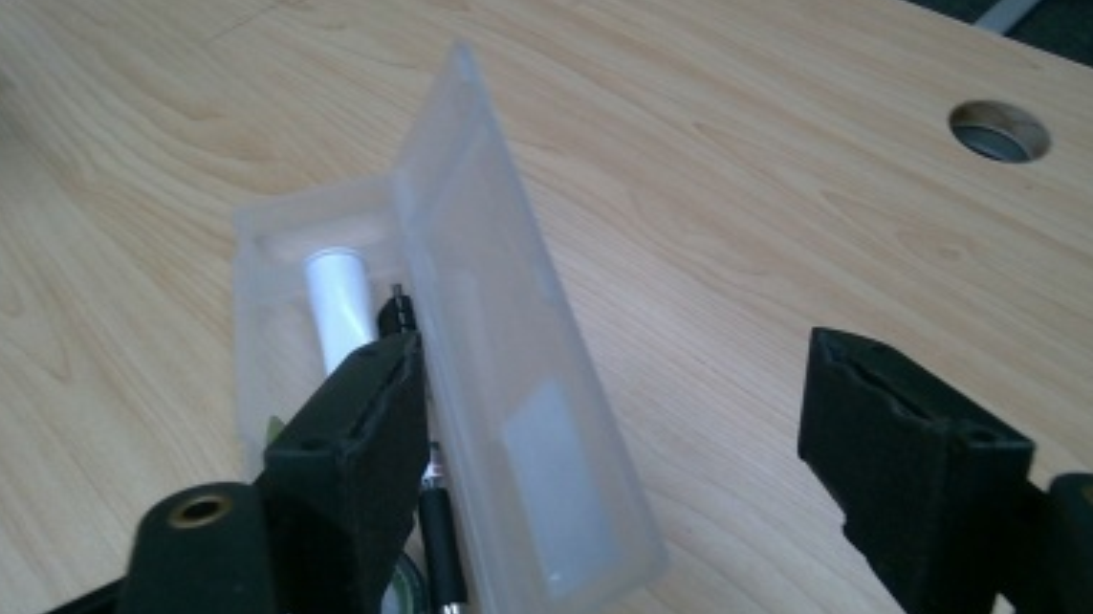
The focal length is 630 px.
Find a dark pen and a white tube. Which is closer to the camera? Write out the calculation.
Dark pen: at (437, 523), depth ~ 21.5 cm
White tube: at (342, 299), depth ~ 25.6 cm
Compare the depths: 21.5 < 25.6
Closer: dark pen
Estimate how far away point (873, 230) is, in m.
0.288
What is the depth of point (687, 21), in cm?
38.1
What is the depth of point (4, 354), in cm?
25.8
